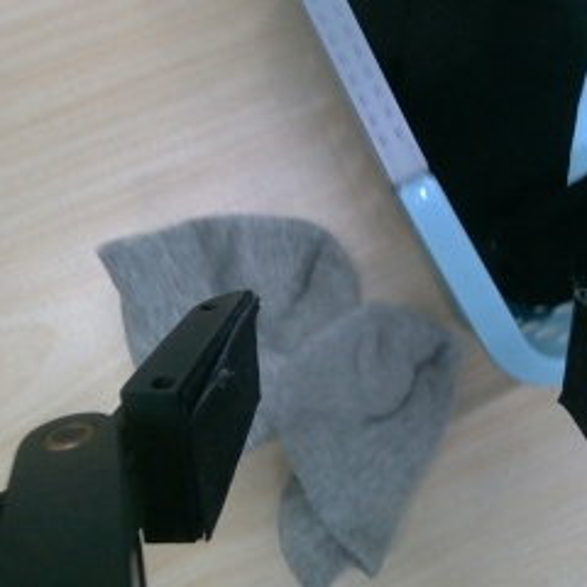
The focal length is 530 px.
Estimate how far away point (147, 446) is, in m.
0.069
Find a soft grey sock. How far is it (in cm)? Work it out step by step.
Pixel: (360, 421)
Edges: (273, 414), (421, 473)
Apparent size = √((421 - 273)² + (473 - 414)²) = 159 px
Physical size ≈ 6.5 cm
Depth = focal length × physical size / apparent size = 530 × 6.5 / 159 = 21.7 cm
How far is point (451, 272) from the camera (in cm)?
13.8
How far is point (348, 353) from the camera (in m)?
0.214
